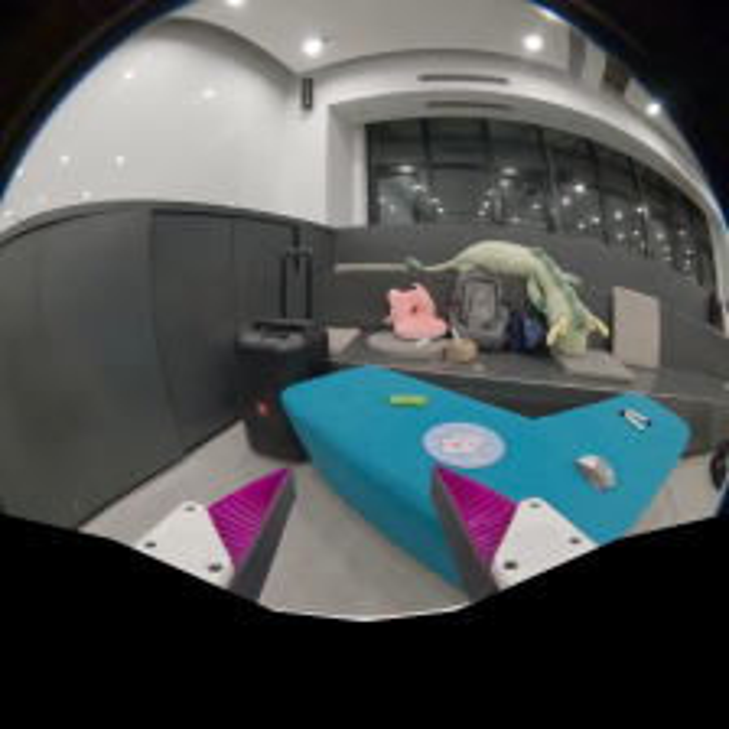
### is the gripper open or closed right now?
open

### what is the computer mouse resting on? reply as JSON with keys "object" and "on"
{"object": "computer mouse", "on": "blue table"}

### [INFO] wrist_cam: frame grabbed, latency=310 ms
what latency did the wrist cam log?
The wrist cam logged a latency of 310 ms.

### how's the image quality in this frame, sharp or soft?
The image is soft and low-resolution, with fine details blurred.

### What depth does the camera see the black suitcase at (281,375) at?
1.02 metres

